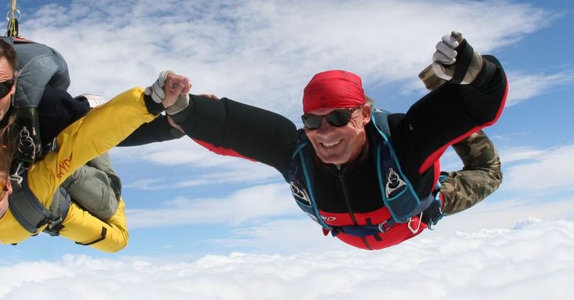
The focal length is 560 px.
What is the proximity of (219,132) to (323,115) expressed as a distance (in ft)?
2.80

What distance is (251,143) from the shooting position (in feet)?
15.8

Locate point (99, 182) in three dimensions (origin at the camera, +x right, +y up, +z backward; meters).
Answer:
(-2.22, -0.39, -6.47)

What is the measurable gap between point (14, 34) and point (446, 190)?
4.62 meters

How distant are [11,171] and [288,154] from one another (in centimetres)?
246

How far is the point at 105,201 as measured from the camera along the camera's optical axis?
6.58 meters

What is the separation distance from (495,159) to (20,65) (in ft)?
15.7

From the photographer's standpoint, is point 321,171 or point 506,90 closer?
point 506,90

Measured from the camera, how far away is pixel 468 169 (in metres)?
6.11

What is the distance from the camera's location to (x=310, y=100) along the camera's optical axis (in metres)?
4.50

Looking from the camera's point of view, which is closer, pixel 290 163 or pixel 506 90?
pixel 506 90

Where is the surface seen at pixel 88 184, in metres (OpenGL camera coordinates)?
(-2.29, -0.40, -6.30)

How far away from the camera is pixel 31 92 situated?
458 centimetres

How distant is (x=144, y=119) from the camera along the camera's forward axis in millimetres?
4256

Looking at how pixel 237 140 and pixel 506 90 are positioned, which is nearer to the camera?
pixel 506 90

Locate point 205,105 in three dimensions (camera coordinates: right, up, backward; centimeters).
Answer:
(-66, 36, -449)

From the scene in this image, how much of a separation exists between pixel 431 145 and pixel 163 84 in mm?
2095

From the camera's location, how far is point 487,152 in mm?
5995

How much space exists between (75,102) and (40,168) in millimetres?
679

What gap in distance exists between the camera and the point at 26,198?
4970 mm

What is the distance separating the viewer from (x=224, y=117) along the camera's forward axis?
4.58 metres
